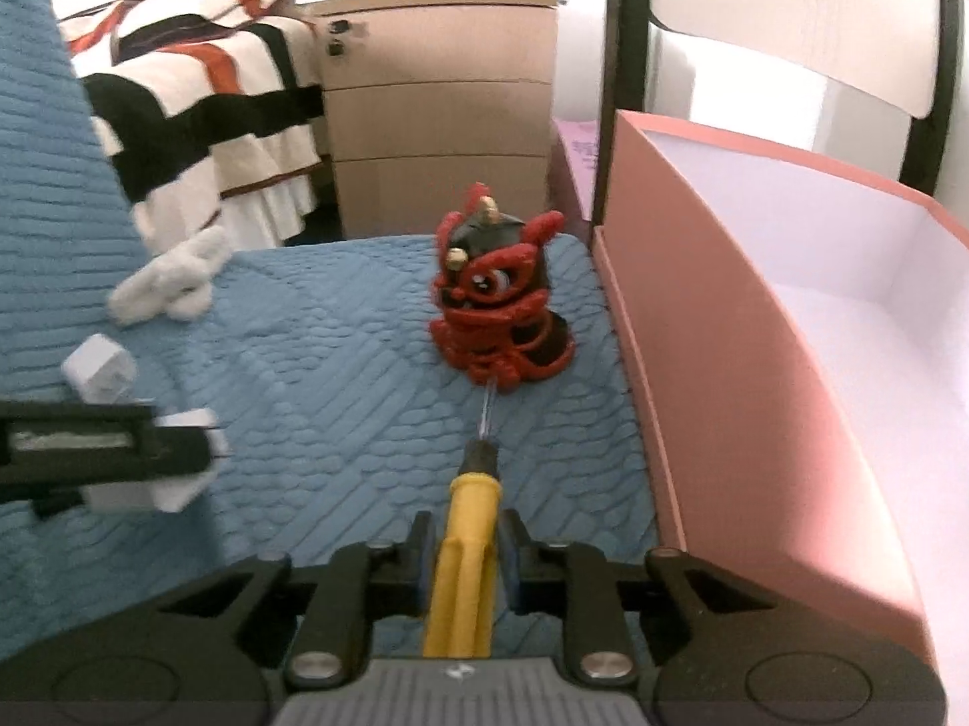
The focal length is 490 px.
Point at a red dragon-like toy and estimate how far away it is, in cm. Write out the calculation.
Position in the image: (497, 327)
Edge pixels: (432, 292), (549, 282)
Size in pixels = √((549 - 432)² + (292 - 282)²) = 117 px
Actual size ≈ 5.5 cm
Depth = focal length × actual size / size in pixels = 490 × 5.5 / 117 = 23.0 cm
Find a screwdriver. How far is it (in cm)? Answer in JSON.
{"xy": [463, 580], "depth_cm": 11.5}
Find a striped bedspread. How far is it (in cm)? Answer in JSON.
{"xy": [201, 87], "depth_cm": 46.1}
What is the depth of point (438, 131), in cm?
78.2
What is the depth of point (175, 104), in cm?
41.9
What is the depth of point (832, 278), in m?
0.316
